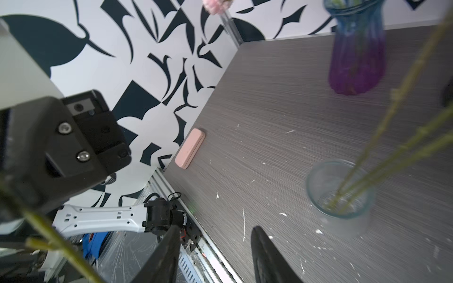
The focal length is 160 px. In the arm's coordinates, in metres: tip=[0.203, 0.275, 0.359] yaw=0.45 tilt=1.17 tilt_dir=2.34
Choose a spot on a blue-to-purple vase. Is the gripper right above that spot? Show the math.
Blue-to-purple vase: pixel (357, 64)
Where the gripper would land: (316, 249)
Gap right in the image ≈ 0.185 m
Gap up in the image ≈ 0.285 m
Image right, in the arm's axes = (cos(yaw), sin(yaw)) = (cos(0.45), sin(0.45)) = (0.900, 0.435)
Image up, in the arm's axes = (-sin(yaw), cos(yaw)) = (-0.435, 0.900)
Move = gap right × image right + gap up × image up = 0.185 × (0.900, 0.435) + 0.285 × (-0.435, 0.900) = (0.043, 0.337) m
New position = tip + move = (0.203, 0.275) + (0.043, 0.337) = (0.246, 0.612) m
Length of the move = √(0.043² + 0.337²) = 0.340 m
Lined up (within 0.02 m)? 0.340 ≥ 0.02, so no
